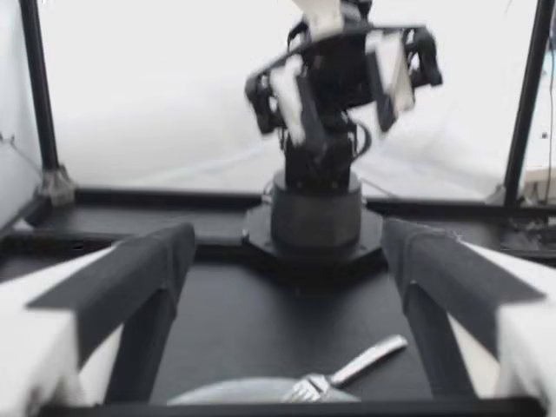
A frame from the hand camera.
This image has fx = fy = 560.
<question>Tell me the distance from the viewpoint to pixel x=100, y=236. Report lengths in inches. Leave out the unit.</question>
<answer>29.9</answer>
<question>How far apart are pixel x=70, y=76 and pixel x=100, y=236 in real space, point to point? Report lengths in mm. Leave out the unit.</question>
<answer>289</answer>
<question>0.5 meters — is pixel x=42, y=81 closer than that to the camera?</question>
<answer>no</answer>
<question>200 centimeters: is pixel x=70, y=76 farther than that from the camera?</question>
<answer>no</answer>
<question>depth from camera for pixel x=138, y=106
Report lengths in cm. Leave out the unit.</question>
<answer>91.6</answer>
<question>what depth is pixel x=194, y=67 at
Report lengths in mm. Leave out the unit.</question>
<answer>904</answer>
